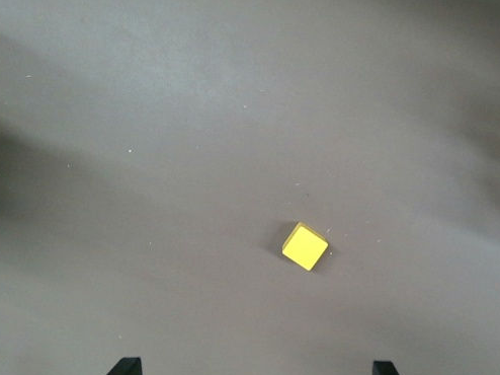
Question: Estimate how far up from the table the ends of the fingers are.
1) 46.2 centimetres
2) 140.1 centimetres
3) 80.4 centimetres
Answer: 1)

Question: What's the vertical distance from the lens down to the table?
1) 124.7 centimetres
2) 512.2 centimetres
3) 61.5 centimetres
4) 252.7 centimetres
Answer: 3)

